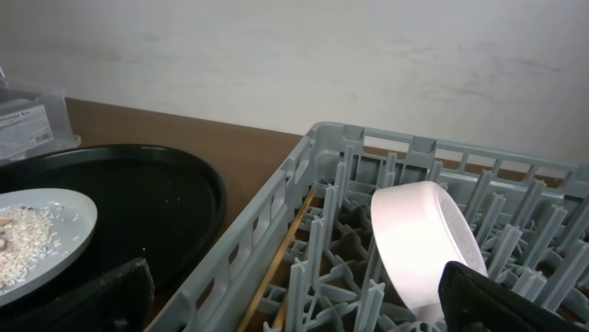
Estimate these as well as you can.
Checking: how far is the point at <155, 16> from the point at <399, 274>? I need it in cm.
About 68.1 cm.
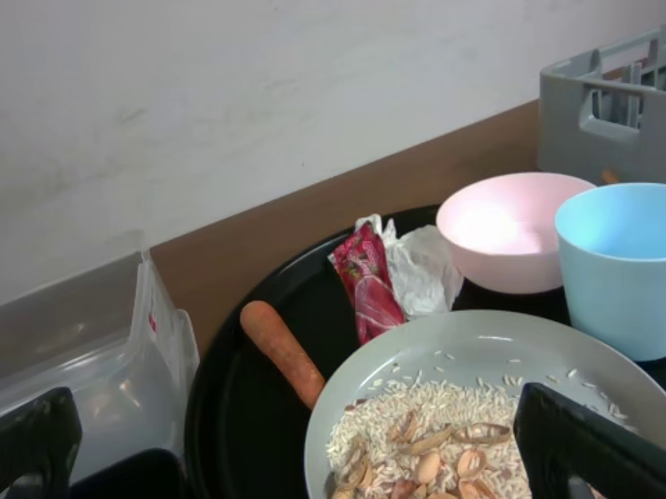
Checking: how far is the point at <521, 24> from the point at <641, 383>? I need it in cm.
About 54.5 cm.
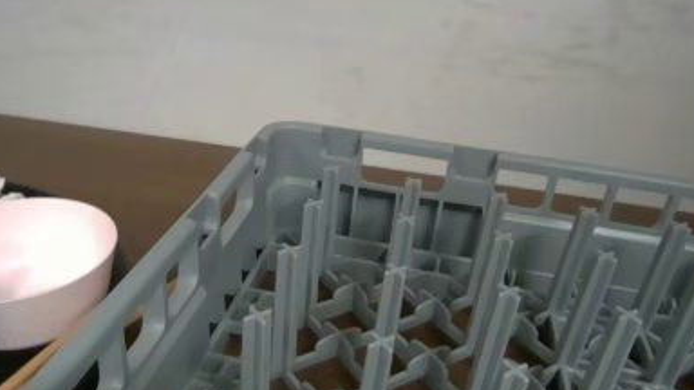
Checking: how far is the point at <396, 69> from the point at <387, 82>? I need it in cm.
About 1.5 cm.
